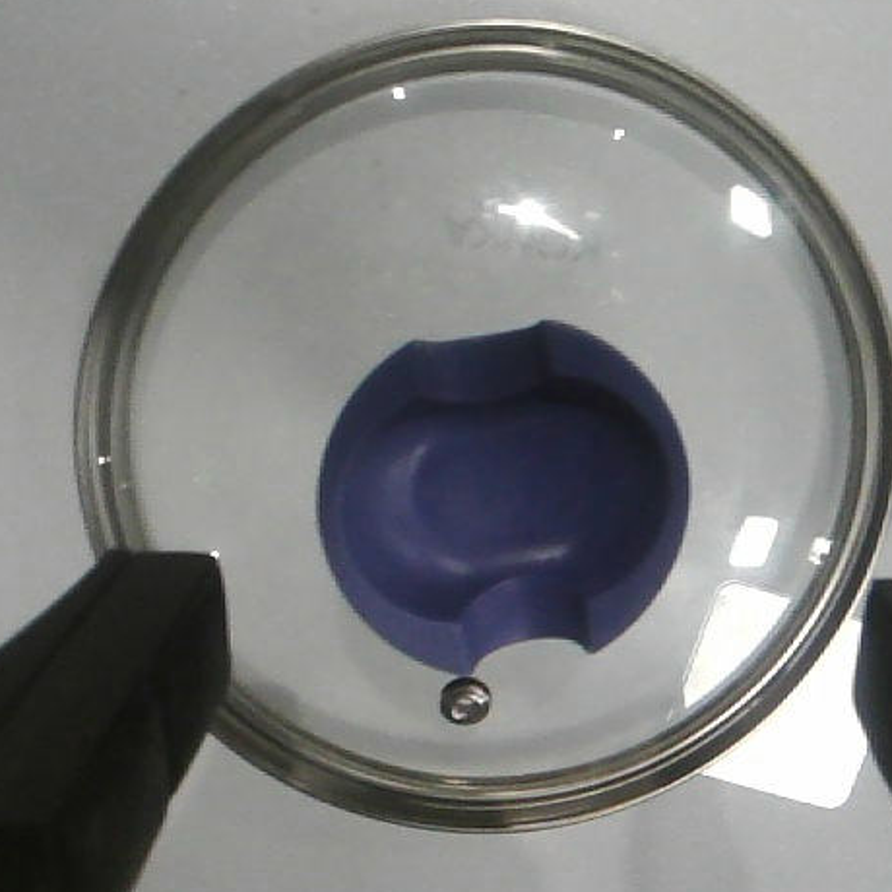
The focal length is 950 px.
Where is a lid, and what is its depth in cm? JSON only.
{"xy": [489, 342], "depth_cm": 15.5}
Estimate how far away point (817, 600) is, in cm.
21.7
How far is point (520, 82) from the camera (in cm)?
20.4
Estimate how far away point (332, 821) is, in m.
0.223
